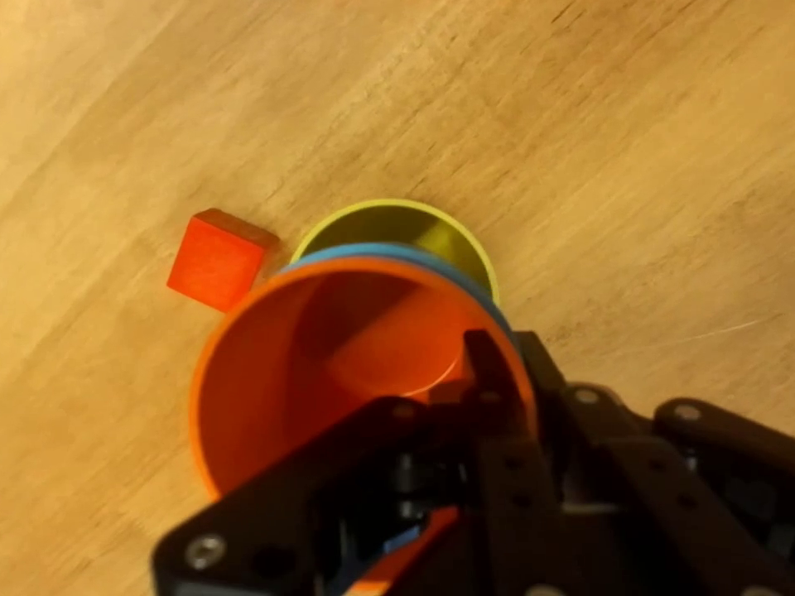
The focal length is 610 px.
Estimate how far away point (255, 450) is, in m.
0.18
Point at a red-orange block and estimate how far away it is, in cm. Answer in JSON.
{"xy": [226, 245], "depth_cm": 27.3}
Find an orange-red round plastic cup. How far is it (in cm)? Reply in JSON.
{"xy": [344, 336], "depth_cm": 22.4}
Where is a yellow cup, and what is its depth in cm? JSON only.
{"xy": [384, 220], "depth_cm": 27.6}
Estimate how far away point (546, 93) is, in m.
0.27
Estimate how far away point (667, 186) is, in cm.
28.1
